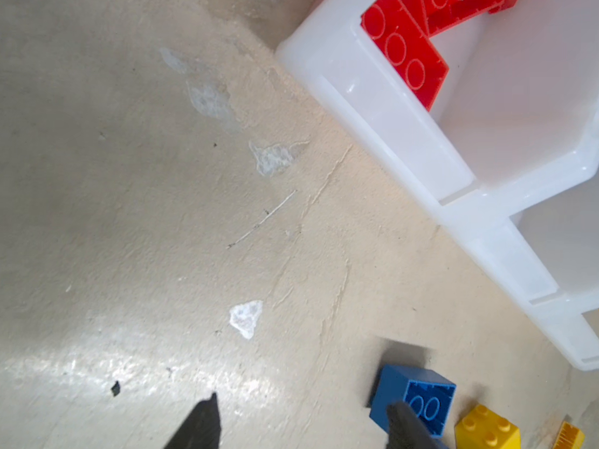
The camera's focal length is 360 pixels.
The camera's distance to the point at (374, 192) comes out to 20.0 cm.
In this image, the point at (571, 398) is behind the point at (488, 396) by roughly 9.4 cm.
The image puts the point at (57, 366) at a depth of 13.4 cm.
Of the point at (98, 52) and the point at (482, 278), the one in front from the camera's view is the point at (98, 52).
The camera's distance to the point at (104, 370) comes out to 14.2 cm.
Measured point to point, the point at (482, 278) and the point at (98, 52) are 26.7 cm apart.
